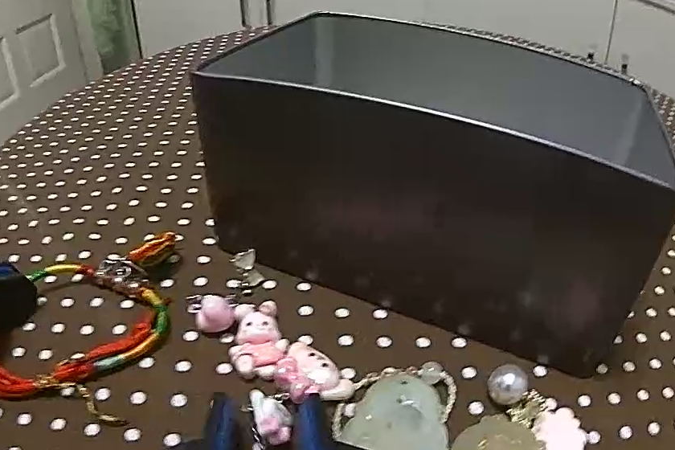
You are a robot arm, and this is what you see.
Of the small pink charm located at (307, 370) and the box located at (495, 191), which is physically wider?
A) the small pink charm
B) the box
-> B
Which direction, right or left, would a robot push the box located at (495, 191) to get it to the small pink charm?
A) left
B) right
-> A
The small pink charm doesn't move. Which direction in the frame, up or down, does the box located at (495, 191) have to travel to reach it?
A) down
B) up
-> A
